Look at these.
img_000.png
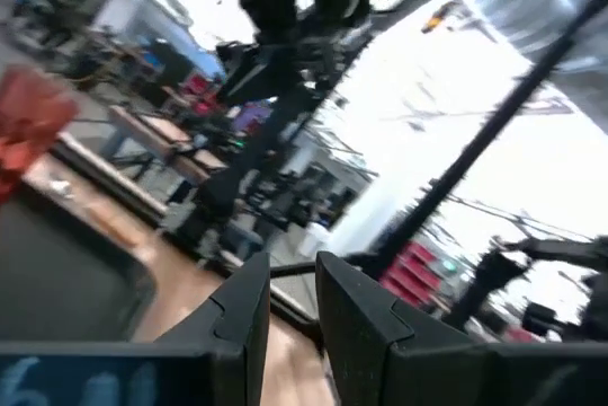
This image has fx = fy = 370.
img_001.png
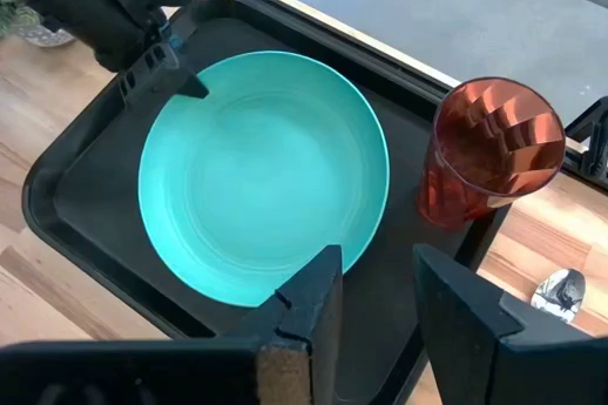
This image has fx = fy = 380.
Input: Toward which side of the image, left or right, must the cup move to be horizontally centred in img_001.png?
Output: left
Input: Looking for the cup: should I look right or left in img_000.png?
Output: left
